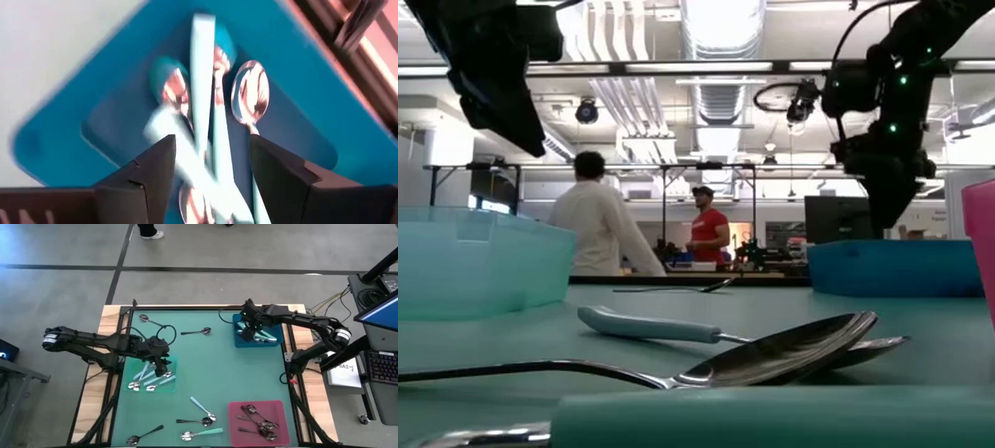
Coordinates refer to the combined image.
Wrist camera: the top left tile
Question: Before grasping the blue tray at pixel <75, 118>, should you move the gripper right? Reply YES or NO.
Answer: NO

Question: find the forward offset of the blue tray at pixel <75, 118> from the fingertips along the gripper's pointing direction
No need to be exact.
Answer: Estimated 7 centimeters.

